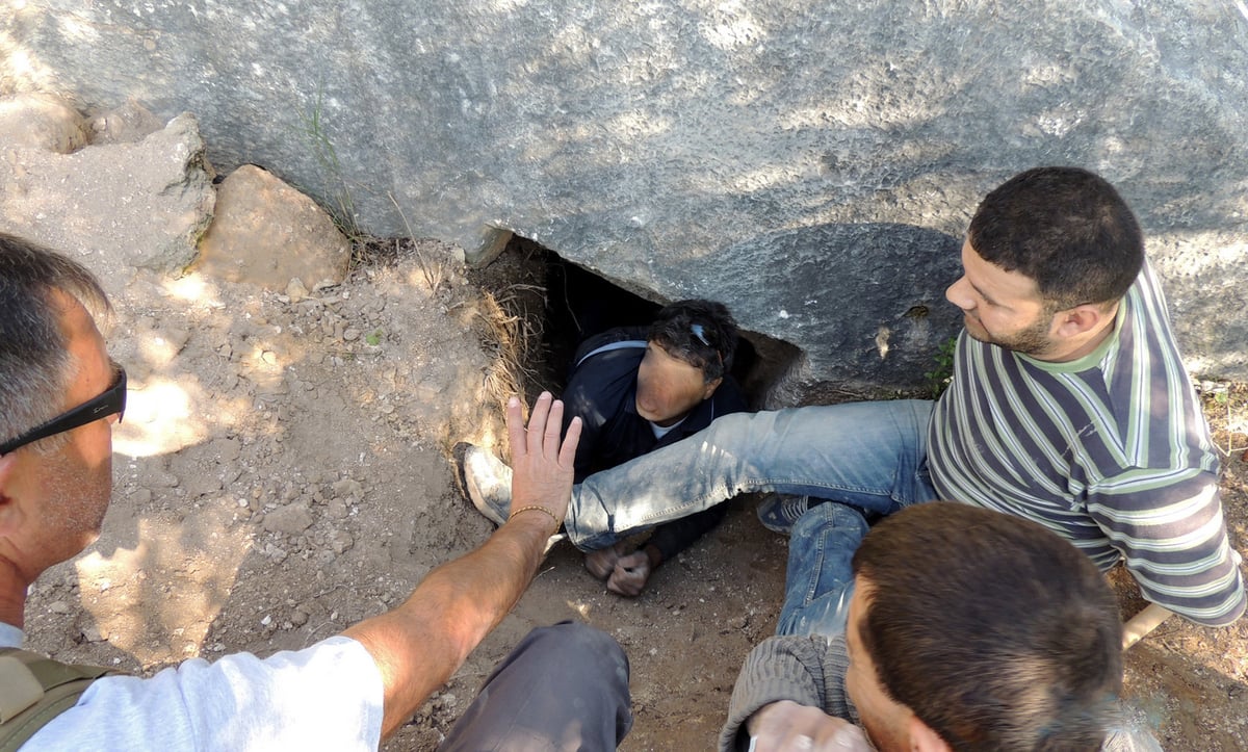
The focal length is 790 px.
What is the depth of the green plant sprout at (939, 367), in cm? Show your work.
Edges: (956, 336), (929, 398)
Actual size ≈ 24.0 cm
Apparent size = sqrt((956 - 929)^2 + (398 - 336)^2) = 68 px
Distance = focal length * actual size / apparent size = 790 * 24.0 / 68 = 278.8 cm
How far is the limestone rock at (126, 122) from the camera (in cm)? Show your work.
Edges: (90, 142), (157, 115)
Actual size ≈ 23.6 cm
Apparent size = sqrt((157 - 90)^2 + (142 - 115)^2) = 72 px
Distance = focal length * actual size / apparent size = 790 * 23.6 / 72 = 258.9 cm
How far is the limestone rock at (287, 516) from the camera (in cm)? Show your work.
Edges: (263, 527), (312, 513)
Actual size ≈ 15.5 cm
Apparent size = sqrt((312 - 263)^2 + (527 - 513)^2) = 51 px
Distance = focal length * actual size / apparent size = 790 * 15.5 / 51 = 240.1 cm
